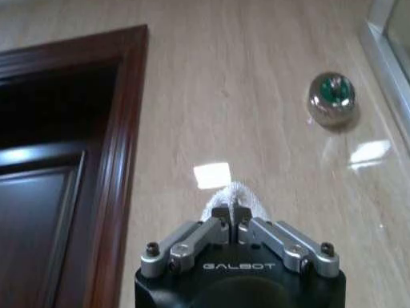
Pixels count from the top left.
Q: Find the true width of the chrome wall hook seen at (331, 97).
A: Somewhere near 8.7 cm.
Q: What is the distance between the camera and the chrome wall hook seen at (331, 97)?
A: It's 49.8 cm away.
